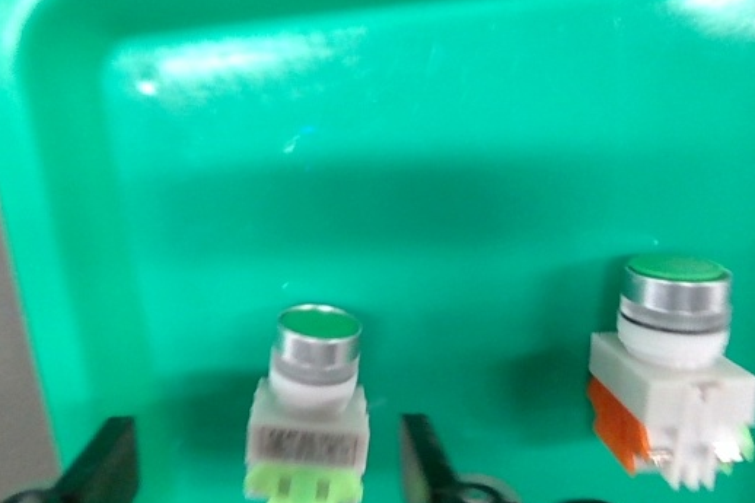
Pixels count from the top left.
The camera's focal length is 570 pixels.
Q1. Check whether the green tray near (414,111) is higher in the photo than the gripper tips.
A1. Yes

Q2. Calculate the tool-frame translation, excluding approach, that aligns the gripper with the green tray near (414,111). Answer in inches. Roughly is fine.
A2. 2 inches to the right, 4 inches up

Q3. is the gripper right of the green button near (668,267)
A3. No

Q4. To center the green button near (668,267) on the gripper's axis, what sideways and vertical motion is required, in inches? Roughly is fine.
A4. 5 inches to the right, 2 inches up

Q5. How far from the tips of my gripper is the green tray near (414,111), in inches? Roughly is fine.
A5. 4 inches

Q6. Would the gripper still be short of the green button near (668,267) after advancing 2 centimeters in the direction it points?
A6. No

